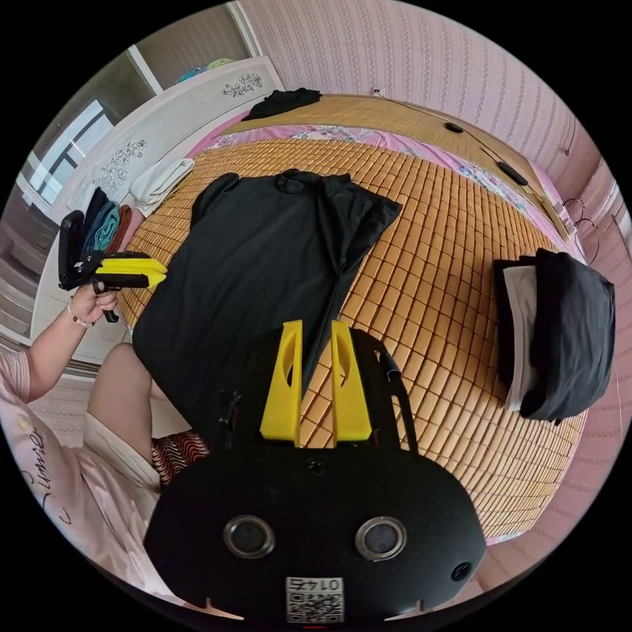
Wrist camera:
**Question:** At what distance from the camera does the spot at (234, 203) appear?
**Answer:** Roughly 13.3 inches from the viewpoint.

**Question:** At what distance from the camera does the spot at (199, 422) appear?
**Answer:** Roughly 9.2 inches from the viewpoint.

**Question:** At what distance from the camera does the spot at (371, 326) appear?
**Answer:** Roughly 9.1 inches from the viewpoint.

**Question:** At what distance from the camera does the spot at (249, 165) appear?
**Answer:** Roughly 15.7 inches from the viewpoint.

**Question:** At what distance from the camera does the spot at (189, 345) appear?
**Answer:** Roughly 10.6 inches from the viewpoint.

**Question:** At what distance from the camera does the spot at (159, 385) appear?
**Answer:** Roughly 10.6 inches from the viewpoint.

